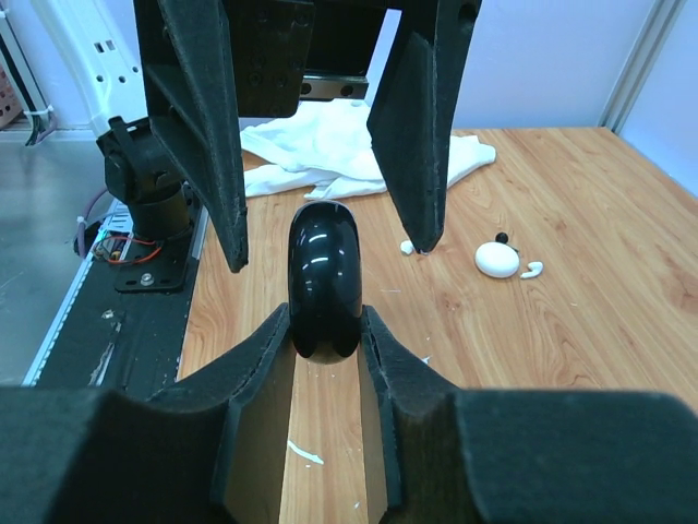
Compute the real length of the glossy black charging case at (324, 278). 4.5 centimetres
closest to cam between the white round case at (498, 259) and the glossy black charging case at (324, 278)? the glossy black charging case
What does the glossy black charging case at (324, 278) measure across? 2.0 centimetres
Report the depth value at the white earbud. 49.0 centimetres
